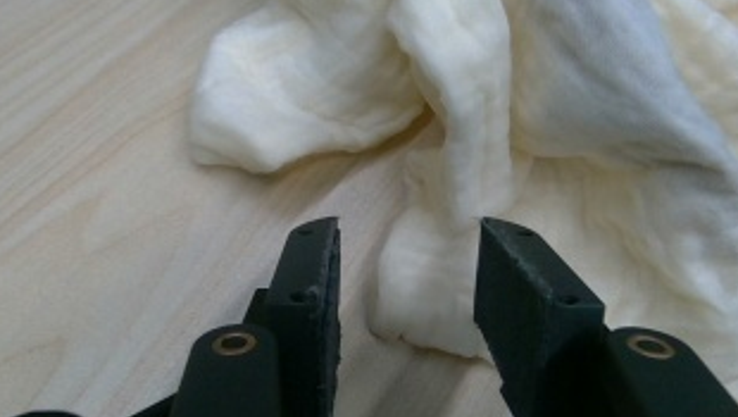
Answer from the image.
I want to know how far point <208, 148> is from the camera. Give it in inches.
About 5.3 in from the camera.

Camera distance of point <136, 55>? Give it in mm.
Approximately 157 mm.

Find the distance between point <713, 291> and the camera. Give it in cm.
The camera is 10.8 cm from point <713, 291>.

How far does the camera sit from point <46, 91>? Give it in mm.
It's roughly 150 mm from the lens.

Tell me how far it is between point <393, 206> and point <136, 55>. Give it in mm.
Estimated: 92 mm.

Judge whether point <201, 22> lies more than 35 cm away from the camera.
No.

